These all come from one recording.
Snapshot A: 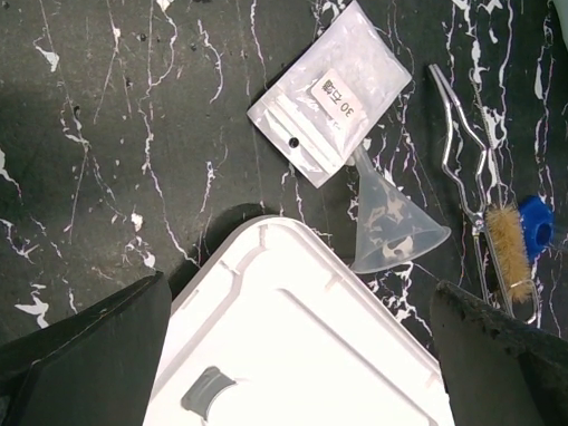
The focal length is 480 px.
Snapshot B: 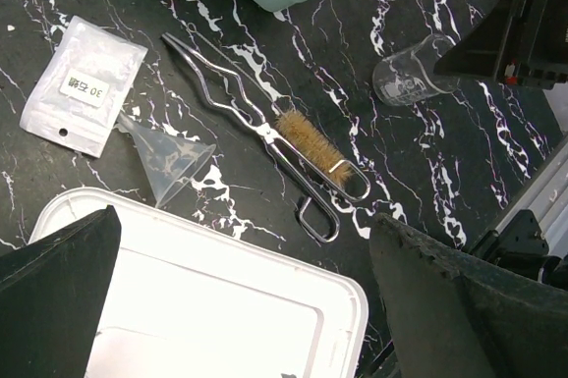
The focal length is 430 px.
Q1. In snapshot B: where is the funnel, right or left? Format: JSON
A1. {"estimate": "left"}

